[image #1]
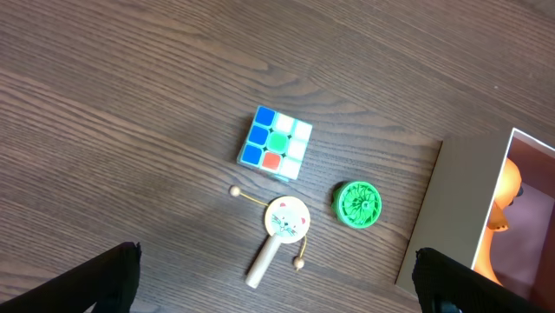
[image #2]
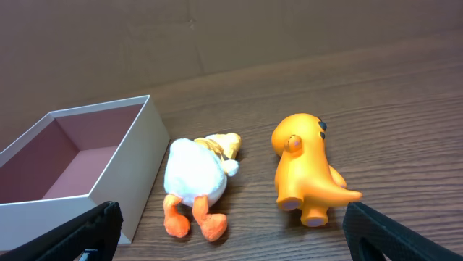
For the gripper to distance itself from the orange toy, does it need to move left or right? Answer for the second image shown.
left

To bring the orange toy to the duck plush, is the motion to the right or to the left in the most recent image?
left

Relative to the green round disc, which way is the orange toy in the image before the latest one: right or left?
right

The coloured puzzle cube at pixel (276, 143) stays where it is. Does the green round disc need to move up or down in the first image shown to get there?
up

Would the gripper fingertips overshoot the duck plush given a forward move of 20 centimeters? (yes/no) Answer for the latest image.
Yes

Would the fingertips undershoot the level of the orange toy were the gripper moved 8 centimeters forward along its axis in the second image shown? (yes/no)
Yes

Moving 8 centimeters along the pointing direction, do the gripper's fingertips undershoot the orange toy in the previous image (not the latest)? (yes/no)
Yes

